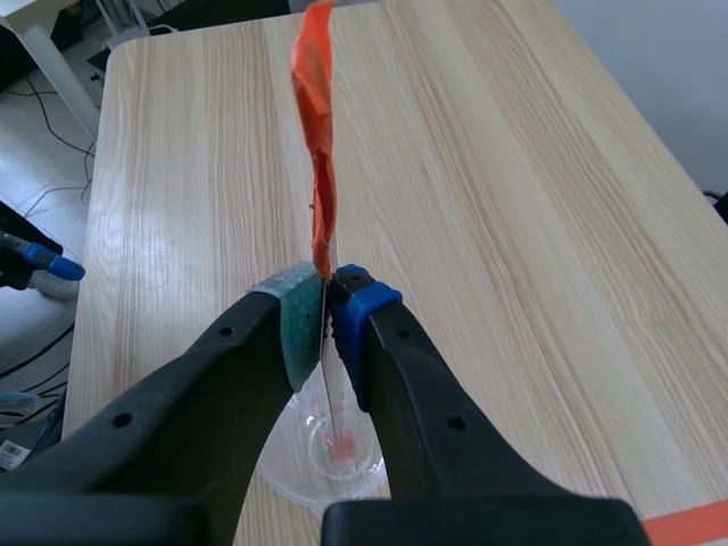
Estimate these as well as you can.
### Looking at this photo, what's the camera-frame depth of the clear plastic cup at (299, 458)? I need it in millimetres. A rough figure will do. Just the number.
328

